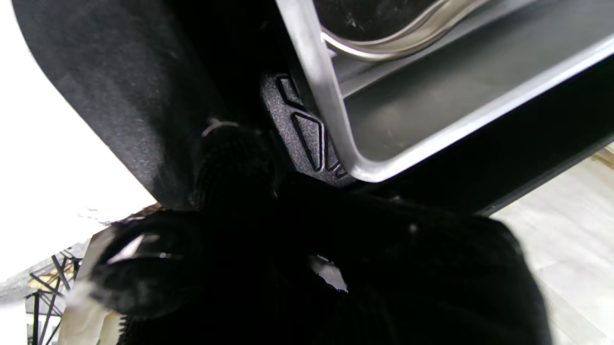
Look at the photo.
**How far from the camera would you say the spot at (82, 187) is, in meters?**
Maybe 0.359 meters.

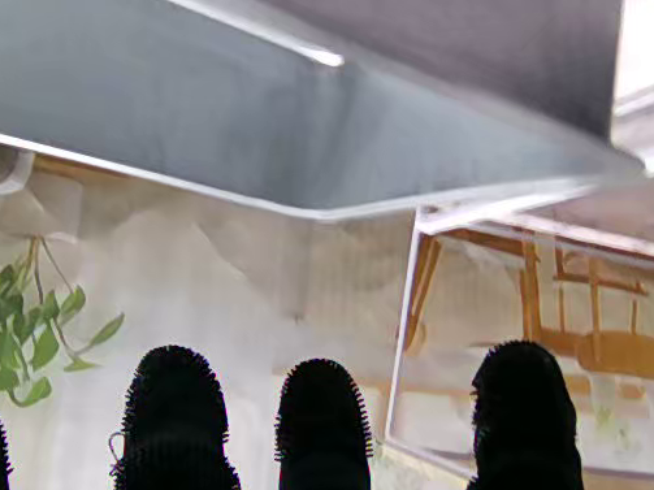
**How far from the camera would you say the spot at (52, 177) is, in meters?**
Maybe 0.700 meters.

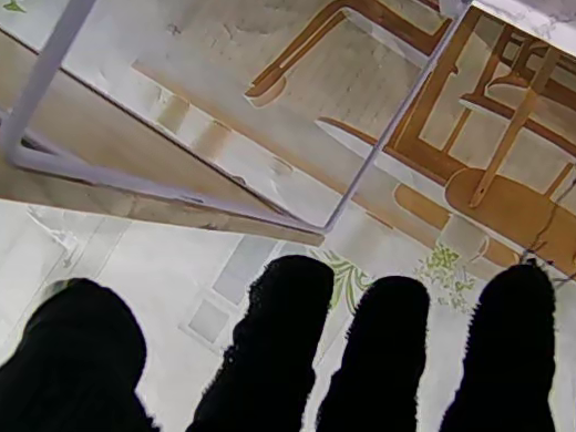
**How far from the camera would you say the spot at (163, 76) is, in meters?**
Maybe 0.719 meters.

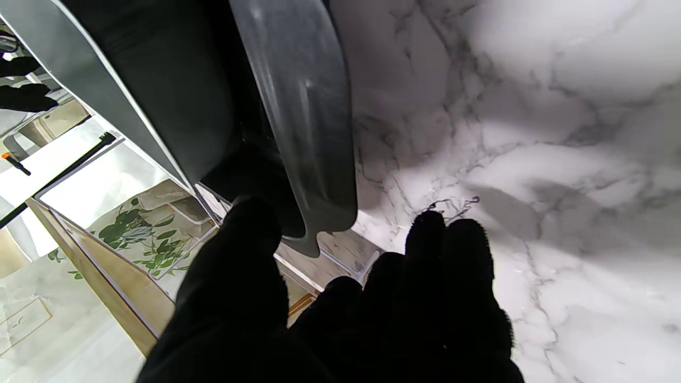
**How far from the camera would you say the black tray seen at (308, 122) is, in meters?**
Maybe 0.104 meters.

